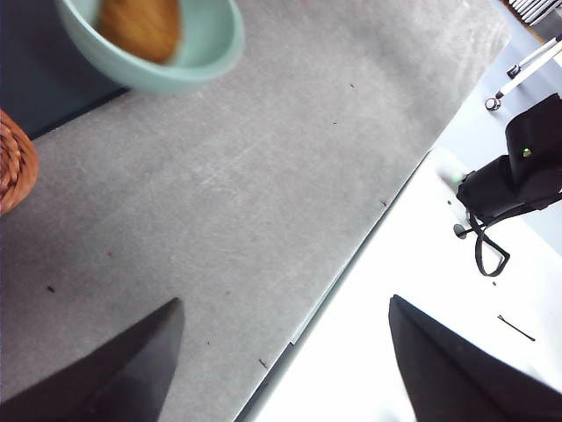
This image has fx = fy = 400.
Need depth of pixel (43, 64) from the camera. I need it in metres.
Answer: ~0.325 m
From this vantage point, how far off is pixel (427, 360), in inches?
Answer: ~3.7 in
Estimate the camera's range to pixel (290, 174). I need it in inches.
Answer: ~15.7 in
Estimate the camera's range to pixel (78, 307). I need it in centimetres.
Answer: ~27.0 cm
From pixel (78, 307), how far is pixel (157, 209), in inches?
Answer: ~3.6 in
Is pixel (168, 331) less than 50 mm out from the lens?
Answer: nope
